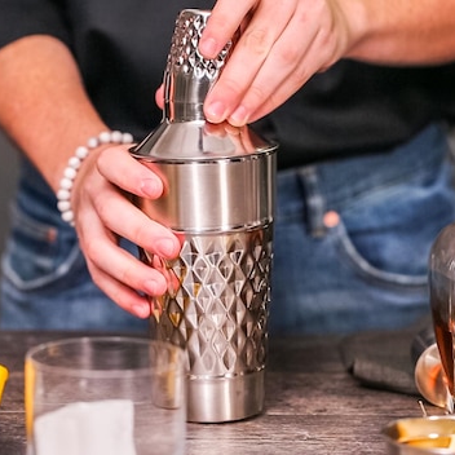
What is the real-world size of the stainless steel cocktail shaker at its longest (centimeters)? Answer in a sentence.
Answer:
Lengthwise, the stainless steel cocktail shaker comes in at around 24.1 centimeters.
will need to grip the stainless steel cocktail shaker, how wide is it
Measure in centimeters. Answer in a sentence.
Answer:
A grasp on the stainless steel cocktail shaker requires a jaw opening of about 7.6 centimeters.
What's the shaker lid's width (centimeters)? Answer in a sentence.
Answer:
The shaker lid is roughly 8.3 centimeters across.
